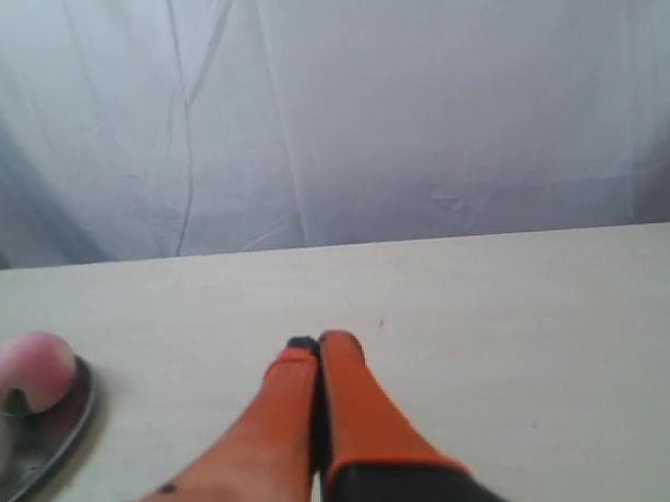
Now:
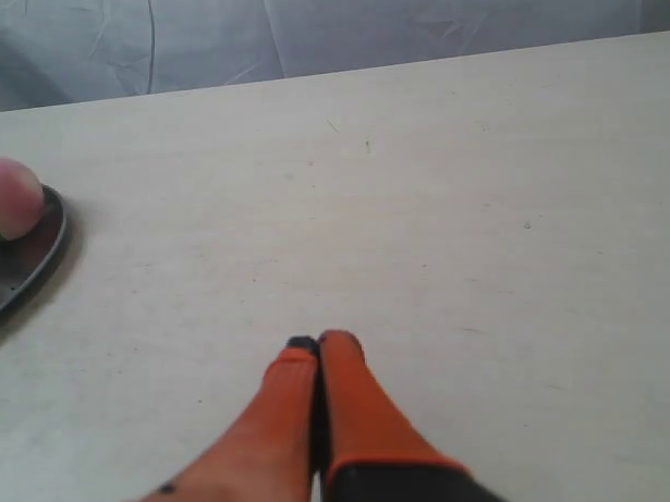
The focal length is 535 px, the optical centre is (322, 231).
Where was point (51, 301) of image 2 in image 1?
[71, 483]
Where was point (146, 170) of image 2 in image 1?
[172, 339]
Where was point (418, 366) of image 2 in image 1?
out of view
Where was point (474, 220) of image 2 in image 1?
[484, 417]
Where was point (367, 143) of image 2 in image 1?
[381, 322]
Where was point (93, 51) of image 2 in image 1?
[133, 212]
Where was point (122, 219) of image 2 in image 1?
[145, 393]
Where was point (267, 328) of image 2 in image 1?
out of view
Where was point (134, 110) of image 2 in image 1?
[165, 273]
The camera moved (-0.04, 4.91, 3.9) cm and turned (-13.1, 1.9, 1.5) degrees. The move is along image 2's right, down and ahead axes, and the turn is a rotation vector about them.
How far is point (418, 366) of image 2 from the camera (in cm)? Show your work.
Same point in image 1: out of view, so can't triangulate
Estimated depth ≈ 30.7 cm
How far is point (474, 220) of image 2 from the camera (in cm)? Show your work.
Same point in image 1: (484, 417)
Lens distortion: small
Without the rotation = (484, 417) rotated by (13.1, -1.9, -1.5) degrees = (460, 283)
Shift in y = 283 − 220 = 63 px
Pixels from centre = 283 − 231 = 52 px
Depth = (focal length × move down − pixels from centre × move ahead) ÷ shift = (535 × 4.91 − 52 × 3.9) ÷ 63 = (2626.85 − 202.8) ÷ 63 = 2424.05 ÷ 63 = 38.5 cm
